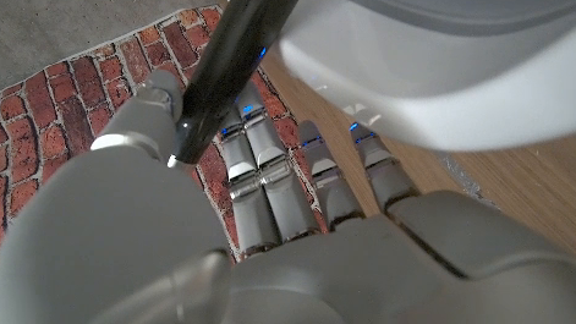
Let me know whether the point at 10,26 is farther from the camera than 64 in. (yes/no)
no
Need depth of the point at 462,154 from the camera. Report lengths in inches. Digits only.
12.4
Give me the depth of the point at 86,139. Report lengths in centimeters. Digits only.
66.8
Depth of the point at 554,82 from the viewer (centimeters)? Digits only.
5.1
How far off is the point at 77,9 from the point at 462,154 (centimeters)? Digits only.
95.1
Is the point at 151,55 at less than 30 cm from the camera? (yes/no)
no
